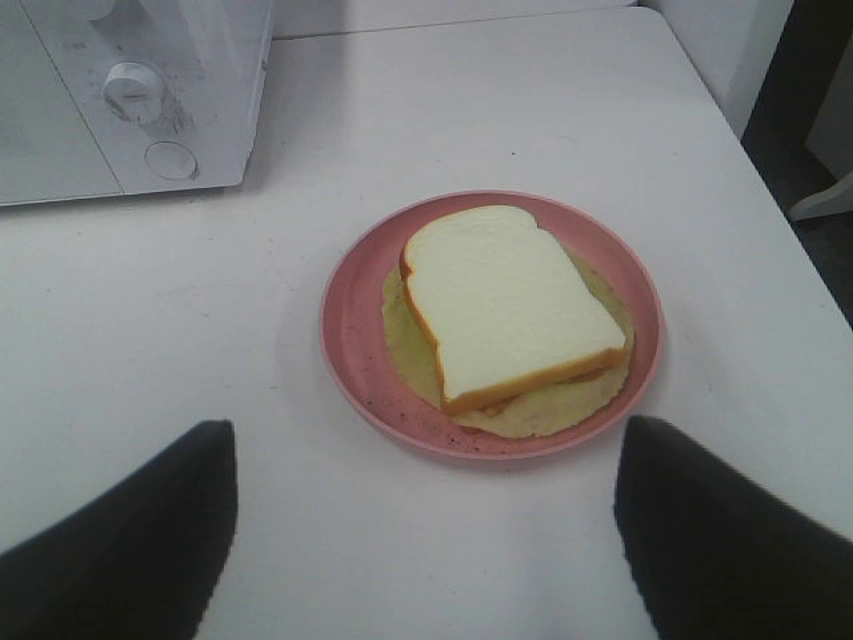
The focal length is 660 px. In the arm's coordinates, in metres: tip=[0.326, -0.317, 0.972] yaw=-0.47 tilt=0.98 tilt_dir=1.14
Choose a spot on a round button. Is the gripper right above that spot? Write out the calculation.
Round button: at (169, 160)
Going straight down, the gripper lands: below the image
Offset right in the image: about -0.196 m
Offset up in the image: about 0.328 m
Image right, in the arm's axes = (cos(yaw), sin(yaw)) = (cos(-0.47), sin(-0.47)) = (0.892, -0.453)
Image up, in the arm's axes = (-sin(yaw), cos(yaw)) = (0.453, 0.892)
Move = offset right * image right + offset up * image up = -0.196 * (0.892, -0.453) + 0.328 * (0.453, 0.892) = (-0.026, 0.381) m
Goal = tip + move = (0.326, -0.317) + (-0.026, 0.381) = (0.300, 0.064) m
Length of the move = sqrt((-0.026)^2 + 0.381^2) = 0.382 m
Lined up (within 0.02 m)? 0.382 >= 0.02, so no
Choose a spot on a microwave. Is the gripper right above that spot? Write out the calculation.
Microwave: at (131, 96)
Going straight down, the gripper lands: below the image
Offset right in the image: about -0.195 m
Offset up in the image: about 0.317 m
Image right, in the arm's axes = (cos(yaw), sin(yaw)) = (cos(-0.47), sin(-0.47)) = (0.892, -0.453)
Image up, in the arm's axes = (-sin(yaw), cos(yaw)) = (0.453, 0.892)
Move = offset right * image right + offset up * image up = -0.195 * (0.892, -0.453) + 0.317 * (0.453, 0.892) = (-0.030, 0.371) m
Goal = tip + move = (0.326, -0.317) + (-0.030, 0.371) = (0.296, 0.054) m
Length of the move = sqrt((-0.030)^2 + 0.371^2) = 0.372 m
Lined up (within 0.02 m)? 0.372 >= 0.02, so no
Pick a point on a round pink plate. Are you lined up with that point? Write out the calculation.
Round pink plate: at (353, 343)
Going straight down, the gripper lands: below the image
Offset right in the image: about -0.054 m
Offset up in the image: about 0.177 m
Image right, in the arm's axes = (cos(yaw), sin(yaw)) = (cos(-0.47), sin(-0.47)) = (0.892, -0.453)
Image up, in the arm's axes = (-sin(yaw), cos(yaw)) = (0.453, 0.892)
Move = offset right * image right + offset up * image up = -0.054 * (0.892, -0.453) + 0.177 * (0.453, 0.892) = (0.032, 0.182) m
Goal = tip + move = (0.326, -0.317) + (0.032, 0.182) = (0.358, -0.135) m
Length of the move = sqrt(0.032^2 + 0.182^2) = 0.185 m
Lined up (within 0.02 m)? 0.185 >= 0.02, so no
